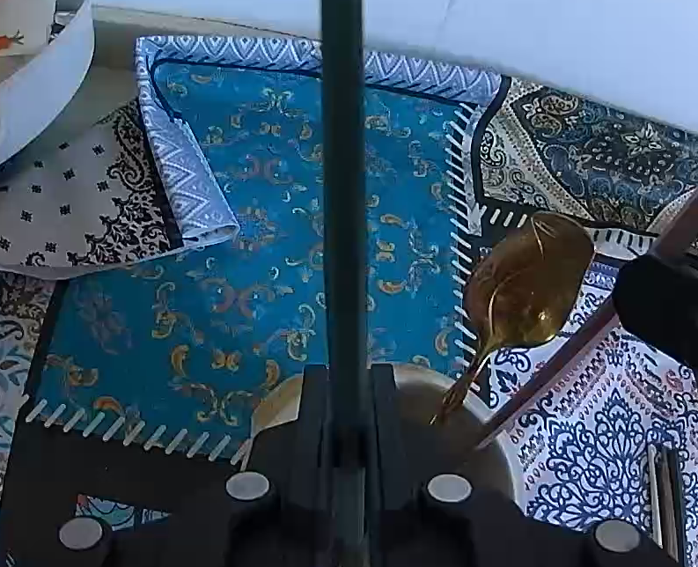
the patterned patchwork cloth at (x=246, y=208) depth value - 297 mm
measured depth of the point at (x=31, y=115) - 204 mm
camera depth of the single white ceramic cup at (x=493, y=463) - 165 mm
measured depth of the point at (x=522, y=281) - 144 mm
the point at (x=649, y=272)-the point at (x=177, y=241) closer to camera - the point at (x=649, y=272)
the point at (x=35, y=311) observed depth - 241 mm
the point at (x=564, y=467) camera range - 264 mm
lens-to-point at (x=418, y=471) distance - 86 mm
